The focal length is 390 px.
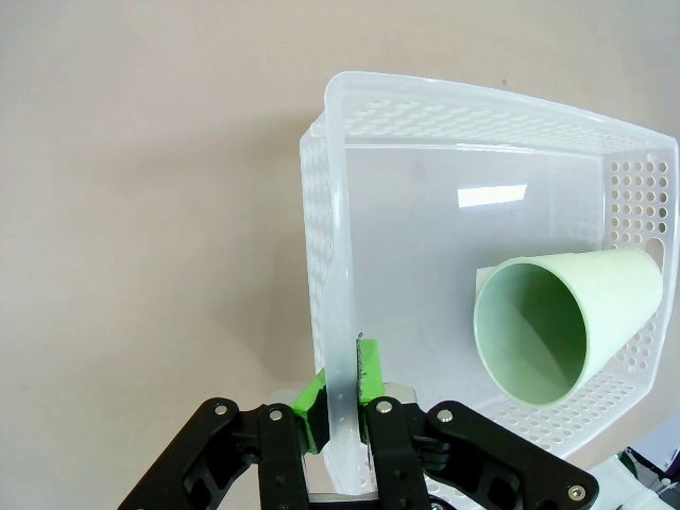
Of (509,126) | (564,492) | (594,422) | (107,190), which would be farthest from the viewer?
(594,422)

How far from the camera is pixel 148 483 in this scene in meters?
0.07

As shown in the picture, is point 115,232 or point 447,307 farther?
point 447,307

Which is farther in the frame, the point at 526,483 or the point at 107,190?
the point at 107,190

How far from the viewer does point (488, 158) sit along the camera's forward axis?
0.802ft

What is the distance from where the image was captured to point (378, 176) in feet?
0.78

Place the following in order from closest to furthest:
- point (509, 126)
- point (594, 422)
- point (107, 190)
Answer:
point (509, 126), point (107, 190), point (594, 422)

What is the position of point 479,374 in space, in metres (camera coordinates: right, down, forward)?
(0.108, 0.088, 0.275)

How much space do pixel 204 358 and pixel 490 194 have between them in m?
0.22

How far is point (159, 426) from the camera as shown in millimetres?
241

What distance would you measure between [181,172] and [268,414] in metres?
0.16

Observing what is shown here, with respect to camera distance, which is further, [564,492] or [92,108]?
[92,108]

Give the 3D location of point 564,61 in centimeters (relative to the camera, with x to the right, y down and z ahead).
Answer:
(18.2, -16.2, 24.5)

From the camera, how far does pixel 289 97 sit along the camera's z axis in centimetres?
21.6

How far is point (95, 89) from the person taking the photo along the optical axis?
0.19m

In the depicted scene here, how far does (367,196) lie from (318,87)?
7.4 cm

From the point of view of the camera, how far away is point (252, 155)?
0.719ft

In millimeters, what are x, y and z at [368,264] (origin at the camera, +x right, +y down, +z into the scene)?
(18, 2, 243)

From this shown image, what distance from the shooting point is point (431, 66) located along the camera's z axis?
22.8 centimetres

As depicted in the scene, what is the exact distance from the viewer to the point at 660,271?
230 mm

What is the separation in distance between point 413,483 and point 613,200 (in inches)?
12.01

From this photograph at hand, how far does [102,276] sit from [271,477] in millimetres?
196

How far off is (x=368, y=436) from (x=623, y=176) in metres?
0.29
